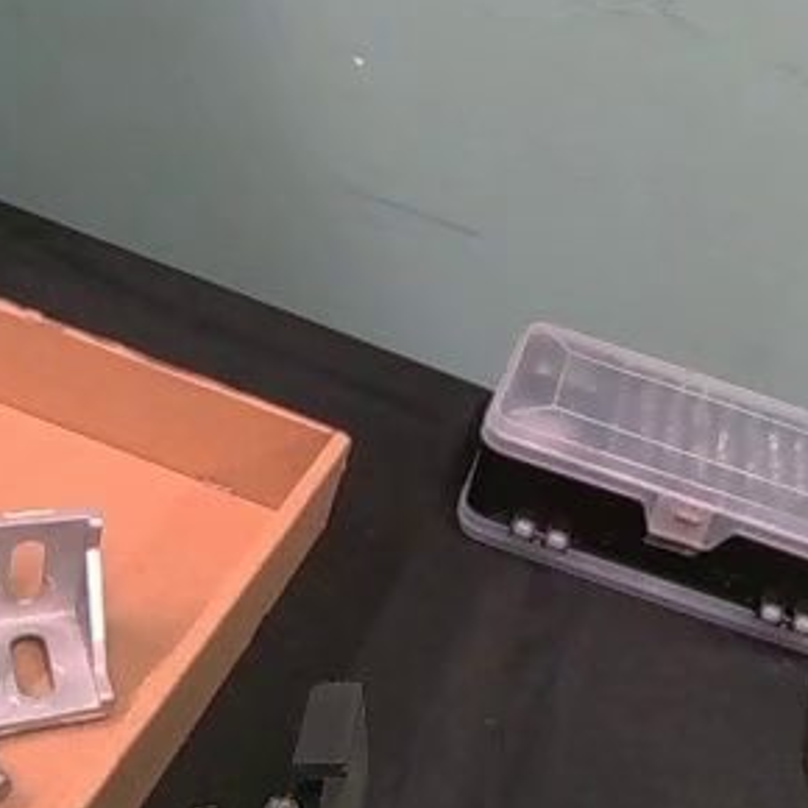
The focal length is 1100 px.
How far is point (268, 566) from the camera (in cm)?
31.2
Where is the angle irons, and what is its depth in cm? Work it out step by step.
Position in the image: (34, 617)
Opposite edges: (26, 515), (40, 729)
Span in the image = sqrt((40 - 26)^2 + (729 - 515)^2) = 214 px
True span: about 5.5 cm
Depth = focal length * true span / span in the image = 1100 * 5.5 / 214 = 28.3 cm
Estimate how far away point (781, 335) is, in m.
0.727
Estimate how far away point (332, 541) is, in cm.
37.8
